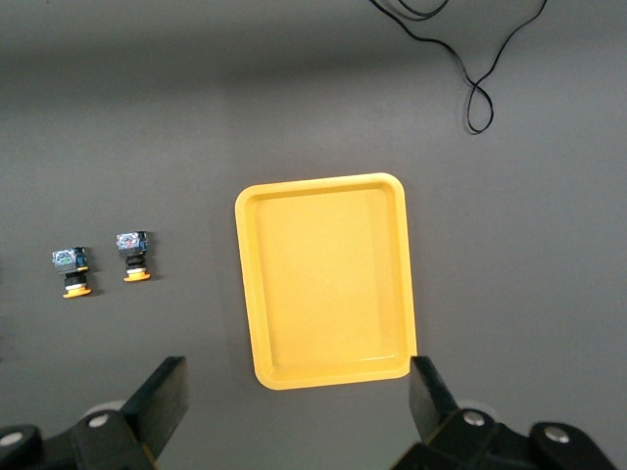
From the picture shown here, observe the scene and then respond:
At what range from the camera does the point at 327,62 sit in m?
0.603

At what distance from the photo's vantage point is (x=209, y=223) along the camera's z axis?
2.049 feet

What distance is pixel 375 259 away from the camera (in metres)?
0.629

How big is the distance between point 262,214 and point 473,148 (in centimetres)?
36.1

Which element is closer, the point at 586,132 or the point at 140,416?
the point at 140,416

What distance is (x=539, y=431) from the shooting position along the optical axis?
9.8 cm

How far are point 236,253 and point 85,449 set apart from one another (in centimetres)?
54.0

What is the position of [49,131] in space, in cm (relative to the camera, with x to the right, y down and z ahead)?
(-43.5, -17.1, 61.1)

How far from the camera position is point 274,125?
611mm

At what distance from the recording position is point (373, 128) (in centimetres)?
61.2

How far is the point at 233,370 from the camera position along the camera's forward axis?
646mm

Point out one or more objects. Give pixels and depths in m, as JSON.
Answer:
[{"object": "yellow tray", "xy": [328, 279], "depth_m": 0.631}, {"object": "yellow-capped buttons", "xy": [71, 271], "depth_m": 0.607}]

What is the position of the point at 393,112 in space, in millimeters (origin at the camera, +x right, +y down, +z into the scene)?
(124, -200, 610)

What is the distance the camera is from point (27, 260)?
63.0cm

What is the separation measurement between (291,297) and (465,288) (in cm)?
29.3

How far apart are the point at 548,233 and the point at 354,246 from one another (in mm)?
324

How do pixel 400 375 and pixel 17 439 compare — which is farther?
pixel 400 375

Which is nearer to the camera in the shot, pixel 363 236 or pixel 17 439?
pixel 17 439
